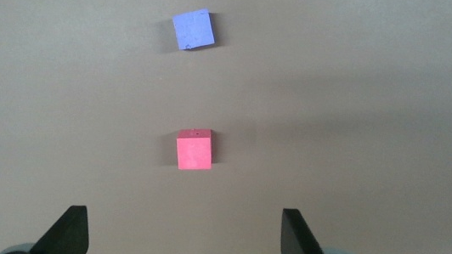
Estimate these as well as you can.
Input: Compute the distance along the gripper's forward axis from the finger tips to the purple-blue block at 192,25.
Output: Roughly 0.406 meters ahead of the tips.
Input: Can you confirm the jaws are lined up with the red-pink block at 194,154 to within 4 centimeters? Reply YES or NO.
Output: NO.
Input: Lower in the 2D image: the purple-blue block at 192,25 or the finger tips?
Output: In the 2D image, the finger tips appear lower than the purple-blue block at 192,25.
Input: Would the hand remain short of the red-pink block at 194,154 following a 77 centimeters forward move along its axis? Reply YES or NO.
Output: NO.
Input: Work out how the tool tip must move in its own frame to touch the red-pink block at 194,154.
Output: Shift 0.010 meters left, 0.067 meters down and 0.425 meters forward.
